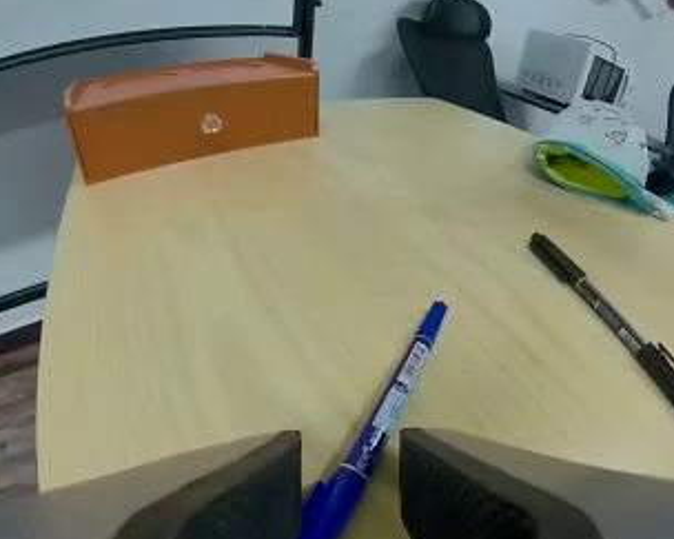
<question>Which is the more distant of the spot at pixel (180, 391) and the spot at pixel (92, 63)?
(a) the spot at pixel (92, 63)
(b) the spot at pixel (180, 391)</question>
<answer>a</answer>
<question>So how far away from us is the spot at pixel (171, 260) in this picture?
(a) 10 cm
(b) 69 cm
(c) 19 cm
(d) 36 cm</question>
<answer>c</answer>
<question>In this picture, how far from the camera is the spot at pixel (630, 269)?
(a) 13 cm
(b) 5 cm
(c) 21 cm
(d) 8 cm</question>
<answer>c</answer>
<question>Out of the spot at pixel (355, 160) and the spot at pixel (471, 85), which one is the farther away?
(a) the spot at pixel (471, 85)
(b) the spot at pixel (355, 160)</question>
<answer>a</answer>
<question>Along the viewing direction, how far away is the spot at pixel (577, 513)?
(a) 2 cm
(b) 5 cm</question>
<answer>b</answer>
<question>Now find how far the spot at pixel (180, 391) is from the spot at pixel (92, 63).
(a) 177 cm
(b) 86 cm</question>
<answer>b</answer>
